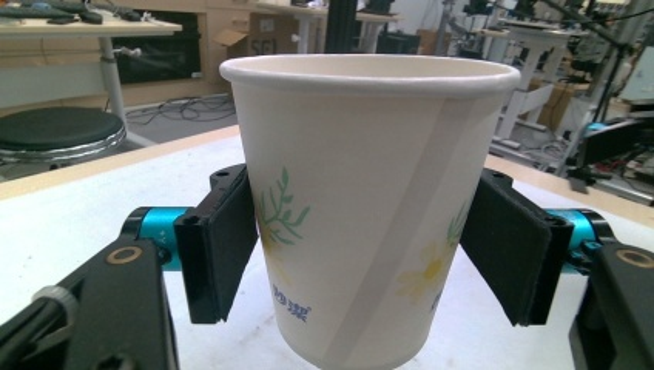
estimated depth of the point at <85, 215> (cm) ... 27
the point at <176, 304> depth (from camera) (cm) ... 20
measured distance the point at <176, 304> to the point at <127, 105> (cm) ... 252
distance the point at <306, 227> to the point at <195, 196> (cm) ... 26
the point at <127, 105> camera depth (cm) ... 229
